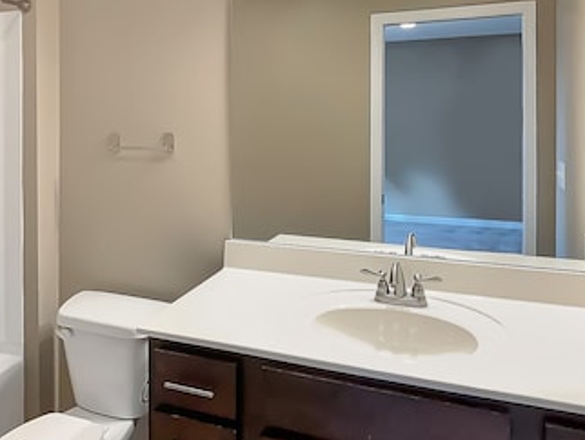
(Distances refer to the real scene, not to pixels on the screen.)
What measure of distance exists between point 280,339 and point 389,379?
0.96 ft

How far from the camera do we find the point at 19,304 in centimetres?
221

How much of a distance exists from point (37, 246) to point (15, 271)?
0.15 meters

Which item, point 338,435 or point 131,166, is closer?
point 338,435

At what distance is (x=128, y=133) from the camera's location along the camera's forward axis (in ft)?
6.82

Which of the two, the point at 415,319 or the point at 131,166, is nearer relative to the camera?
the point at 415,319

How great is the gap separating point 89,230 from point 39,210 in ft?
0.71

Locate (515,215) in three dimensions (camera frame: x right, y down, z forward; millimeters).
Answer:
(661, -25, 1679)

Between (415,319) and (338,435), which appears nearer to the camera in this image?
(338,435)

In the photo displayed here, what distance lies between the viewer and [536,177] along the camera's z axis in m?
1.64

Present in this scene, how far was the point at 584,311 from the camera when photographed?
1.60 m

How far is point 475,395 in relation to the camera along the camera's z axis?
3.98ft

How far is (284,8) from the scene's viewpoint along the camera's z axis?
180cm

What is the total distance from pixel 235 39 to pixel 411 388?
1276 millimetres

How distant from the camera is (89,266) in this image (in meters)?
2.22

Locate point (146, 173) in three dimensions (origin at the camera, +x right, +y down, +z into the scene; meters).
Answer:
(-0.58, -0.19, 2.08)

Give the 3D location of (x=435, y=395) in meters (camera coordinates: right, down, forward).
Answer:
(0.30, 0.37, 1.25)

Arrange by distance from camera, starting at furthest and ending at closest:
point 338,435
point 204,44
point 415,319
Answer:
point 204,44, point 415,319, point 338,435

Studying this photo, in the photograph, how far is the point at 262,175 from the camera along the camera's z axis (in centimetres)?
193

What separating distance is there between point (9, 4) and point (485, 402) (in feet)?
7.00

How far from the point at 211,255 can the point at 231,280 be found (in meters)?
0.21

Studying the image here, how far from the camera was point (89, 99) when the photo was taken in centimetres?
212

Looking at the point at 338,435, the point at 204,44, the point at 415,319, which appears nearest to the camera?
the point at 338,435
